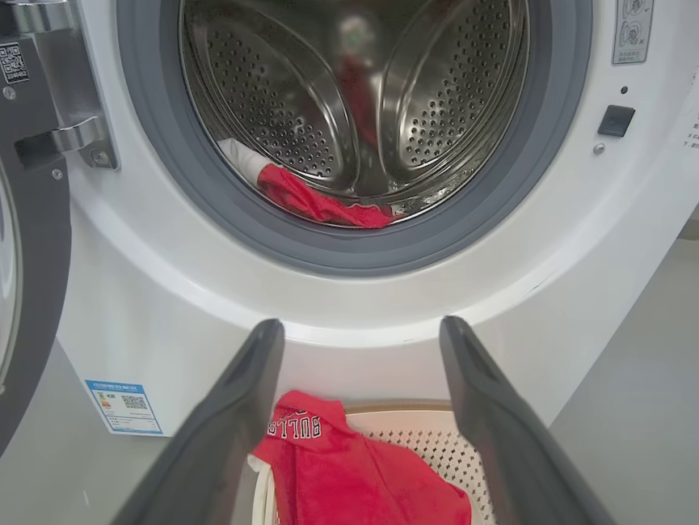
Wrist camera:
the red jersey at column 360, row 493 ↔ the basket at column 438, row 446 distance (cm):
14.5
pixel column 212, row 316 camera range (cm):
40.5
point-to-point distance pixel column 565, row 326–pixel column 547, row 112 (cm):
22.3
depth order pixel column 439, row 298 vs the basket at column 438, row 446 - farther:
basket at column 438, row 446
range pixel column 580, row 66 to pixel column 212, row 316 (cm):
38.7
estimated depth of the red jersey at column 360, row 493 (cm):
39.1
